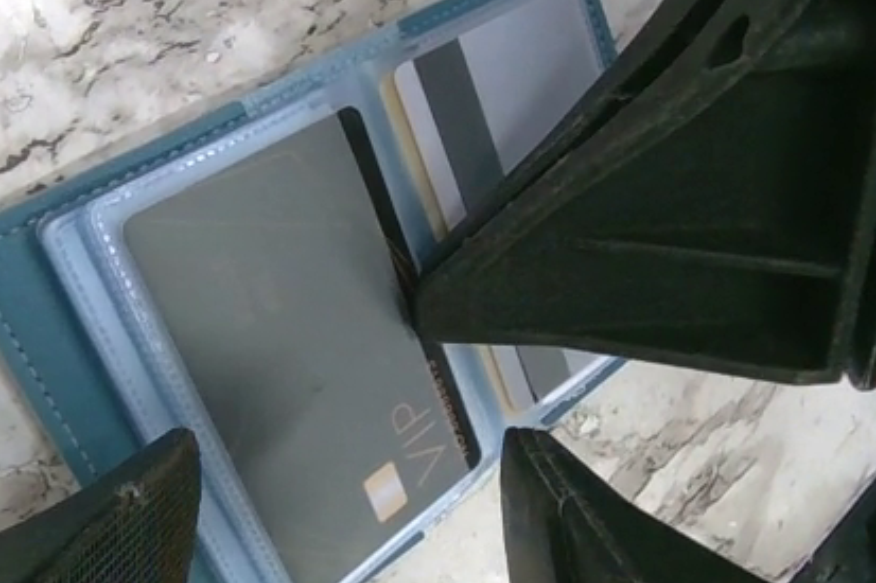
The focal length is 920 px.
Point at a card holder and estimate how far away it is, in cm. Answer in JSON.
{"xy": [107, 302], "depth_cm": 15.4}
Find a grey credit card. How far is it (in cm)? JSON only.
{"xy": [264, 253], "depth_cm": 17.1}
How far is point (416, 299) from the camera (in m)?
0.19
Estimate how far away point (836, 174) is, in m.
0.16
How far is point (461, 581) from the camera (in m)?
0.23
